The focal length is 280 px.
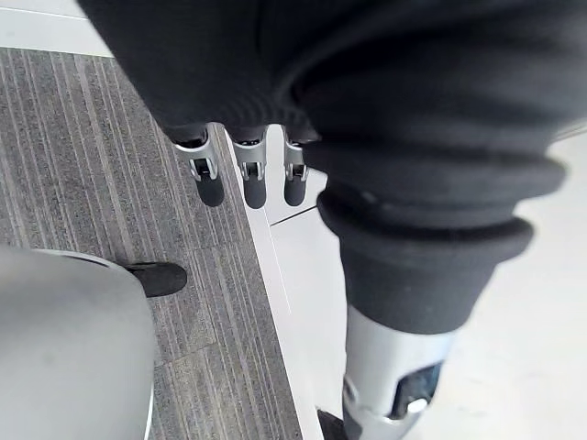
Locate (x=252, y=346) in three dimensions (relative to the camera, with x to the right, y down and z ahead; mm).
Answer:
(-114, 270, 634)

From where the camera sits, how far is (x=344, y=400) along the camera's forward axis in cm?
7.7

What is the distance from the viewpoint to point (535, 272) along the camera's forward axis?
0.247 metres

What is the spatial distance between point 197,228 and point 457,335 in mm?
506

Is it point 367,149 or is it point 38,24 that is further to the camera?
point 38,24

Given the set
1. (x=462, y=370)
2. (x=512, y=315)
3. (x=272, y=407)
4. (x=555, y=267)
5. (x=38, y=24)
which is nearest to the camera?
(x=555, y=267)

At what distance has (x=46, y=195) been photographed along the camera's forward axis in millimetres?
464

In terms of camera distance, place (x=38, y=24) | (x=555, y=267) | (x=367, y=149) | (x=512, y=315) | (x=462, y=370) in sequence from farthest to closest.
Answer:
(x=38, y=24) > (x=462, y=370) > (x=512, y=315) > (x=555, y=267) > (x=367, y=149)

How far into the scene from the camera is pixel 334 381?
0.558 metres

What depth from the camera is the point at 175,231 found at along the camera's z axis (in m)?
0.573

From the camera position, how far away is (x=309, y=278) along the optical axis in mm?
565

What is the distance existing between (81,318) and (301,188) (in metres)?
0.152

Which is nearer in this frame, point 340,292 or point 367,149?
point 367,149

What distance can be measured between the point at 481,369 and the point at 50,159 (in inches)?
27.83

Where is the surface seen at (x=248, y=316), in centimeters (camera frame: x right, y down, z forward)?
(-12.4, 20.4, 63.6)

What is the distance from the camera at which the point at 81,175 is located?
0.494 m

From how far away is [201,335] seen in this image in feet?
1.885

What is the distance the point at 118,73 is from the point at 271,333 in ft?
2.106

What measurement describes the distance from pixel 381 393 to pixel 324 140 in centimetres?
6.2

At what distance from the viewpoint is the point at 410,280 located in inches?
2.21

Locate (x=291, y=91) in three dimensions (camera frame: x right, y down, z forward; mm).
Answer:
(-2, -31, 62)

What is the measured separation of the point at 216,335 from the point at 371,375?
594 mm

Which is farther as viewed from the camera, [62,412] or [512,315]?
[512,315]
